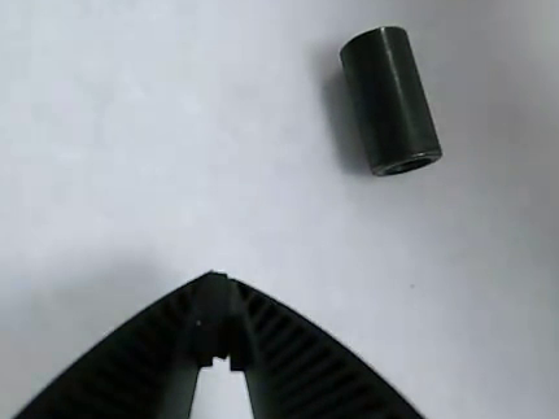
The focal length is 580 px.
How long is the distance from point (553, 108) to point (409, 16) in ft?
0.150

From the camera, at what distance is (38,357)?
0.150 metres

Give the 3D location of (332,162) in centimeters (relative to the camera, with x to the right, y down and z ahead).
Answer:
(1.4, -1.3, 15.7)

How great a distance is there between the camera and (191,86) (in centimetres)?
16.2

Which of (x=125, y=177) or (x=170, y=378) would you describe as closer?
(x=170, y=378)

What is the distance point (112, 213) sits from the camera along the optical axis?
0.512 feet

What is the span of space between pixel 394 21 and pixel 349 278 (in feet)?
0.238

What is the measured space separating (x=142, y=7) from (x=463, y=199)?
0.104 meters

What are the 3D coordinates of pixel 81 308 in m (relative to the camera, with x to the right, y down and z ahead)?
(-0.052, 0.026, 0.152)

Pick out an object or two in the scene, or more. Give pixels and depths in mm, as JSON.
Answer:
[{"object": "loose black sleeve", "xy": [389, 101], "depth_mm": 145}, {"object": "white table", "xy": [40, 90], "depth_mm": 163}]

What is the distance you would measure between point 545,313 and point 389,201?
0.154 ft

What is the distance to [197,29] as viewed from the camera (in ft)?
0.543

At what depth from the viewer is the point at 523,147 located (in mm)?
157

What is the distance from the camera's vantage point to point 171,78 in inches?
6.41

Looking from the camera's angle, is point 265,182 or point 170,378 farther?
point 265,182

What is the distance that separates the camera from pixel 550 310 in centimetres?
14.9

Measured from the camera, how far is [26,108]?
0.162 metres
